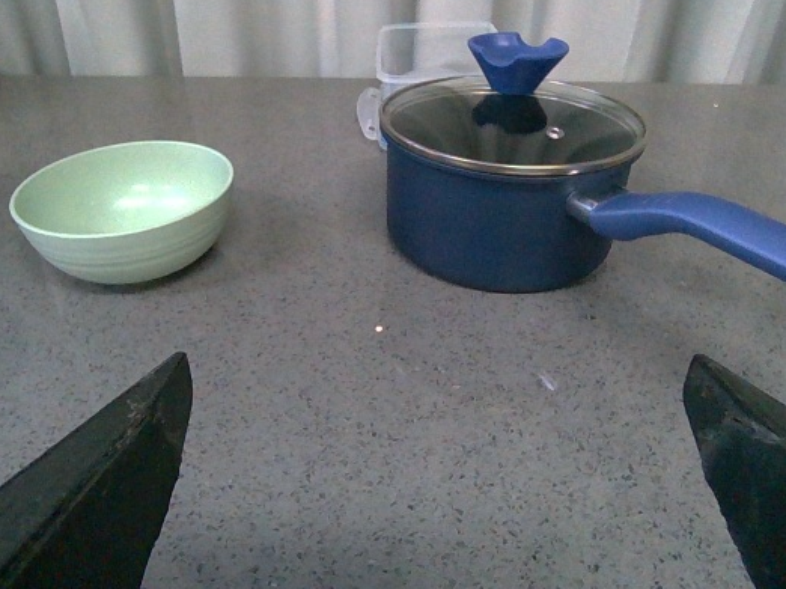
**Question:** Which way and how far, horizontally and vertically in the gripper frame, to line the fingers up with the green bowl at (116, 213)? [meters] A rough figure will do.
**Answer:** 0.20m to the left, 0.14m down

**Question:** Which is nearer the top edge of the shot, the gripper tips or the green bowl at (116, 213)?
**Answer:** the green bowl at (116, 213)

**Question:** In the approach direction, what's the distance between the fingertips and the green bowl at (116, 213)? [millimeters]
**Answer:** 309mm

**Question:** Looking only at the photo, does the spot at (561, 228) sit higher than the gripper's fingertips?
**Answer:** yes

